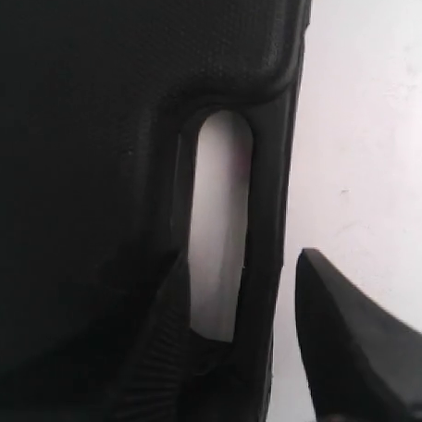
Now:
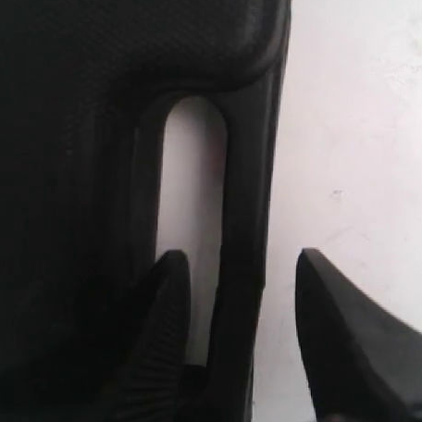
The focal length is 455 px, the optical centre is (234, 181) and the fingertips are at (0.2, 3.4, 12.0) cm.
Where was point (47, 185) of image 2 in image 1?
[108, 180]
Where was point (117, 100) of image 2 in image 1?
[166, 111]
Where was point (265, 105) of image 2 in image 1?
[283, 116]
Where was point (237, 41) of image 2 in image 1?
[262, 66]
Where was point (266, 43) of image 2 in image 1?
[285, 68]
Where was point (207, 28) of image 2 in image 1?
[239, 57]
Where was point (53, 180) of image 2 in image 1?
[113, 176]
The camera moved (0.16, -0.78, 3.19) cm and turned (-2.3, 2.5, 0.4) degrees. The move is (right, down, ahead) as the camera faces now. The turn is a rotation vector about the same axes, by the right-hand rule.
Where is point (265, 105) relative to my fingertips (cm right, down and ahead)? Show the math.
Same point in image 1: (283, 116)
Lens distortion: small
Without the rotation = (283, 116) rotated by (2.3, -2.5, -0.4) degrees = (263, 97)
Shift in y = 97 - 105 = -8 px, too small to triangulate
Estimated depth ≈ 12.4 cm
Right of the camera = (x - centre x) · depth / focal length = (265 - 234) · 12.4 / 455 = 0.8 cm
Down from the camera = (y - centre y) · depth / focal length = (105 - 181) · 12.4 / 455 = -2.1 cm
From the fingertips = (right, down, depth) - fingertips = (0.8, -2.1, 12.4) - (0.2, 3.4, 12.0) = (0.6, -5.5, 0.4) cm
Between the fingers? no
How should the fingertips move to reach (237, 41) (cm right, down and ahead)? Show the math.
Same point in image 1: (262, 66)
Lens distortion: small
Without the rotation = (262, 66) rotated by (2.3, -2.5, -0.4) degrees = (241, 46)
Shift in y = 46 - 41 = 5 px, too small to triangulate
Estimated depth ≈ 10.7 cm
Right of the camera = (x - centre x) · depth / focal length = (237 - 234) · 10.7 / 455 = 0.1 cm
Down from the camera = (y - centre y) · depth / focal length = (41 - 181) · 10.7 / 455 = -3.3 cm
From the fingertips = (right, down, depth) - fingertips = (0.1, -3.3, 10.7) - (0.2, 3.4, 12.0) = (-0.1, -6.7, -1.3) cm
Between the fingers? no
